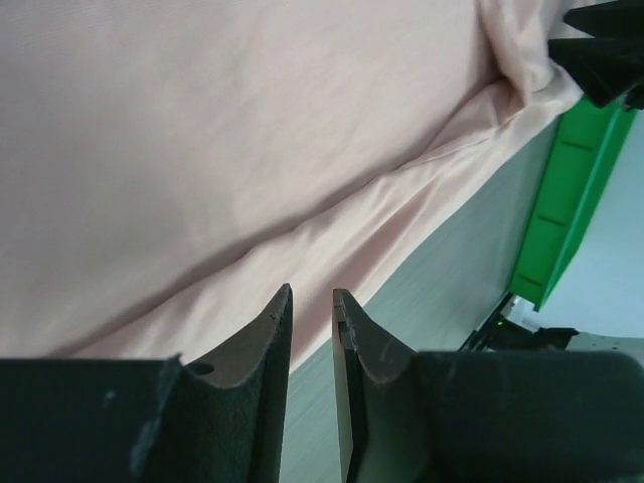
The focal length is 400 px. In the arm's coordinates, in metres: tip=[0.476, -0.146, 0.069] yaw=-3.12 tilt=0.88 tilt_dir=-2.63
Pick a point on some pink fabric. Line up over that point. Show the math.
Pink fabric: pixel (204, 153)
Going straight down, the gripper lands at: (231, 246)
Offset right in the image ~ -0.009 m
Offset up in the image ~ 0.045 m
Image right, in the arm's axes = (cos(yaw), sin(yaw)) = (cos(-3.12), sin(-3.12)) = (-1.000, -0.022)
Image up, in the arm's axes = (-sin(yaw), cos(yaw)) = (0.022, -1.000)
Move = offset right * image right + offset up * image up = -0.009 * (-1.000, -0.022) + 0.045 * (0.022, -1.000) = (0.010, -0.045) m
New position = tip + move = (0.476, -0.146) + (0.010, -0.045) = (0.486, -0.191) m
Length of the move = sqrt(0.010**2 + (-0.045)**2) = 0.046 m
Already lined up (within 0.02 m)? 0.046 >= 0.02, so no
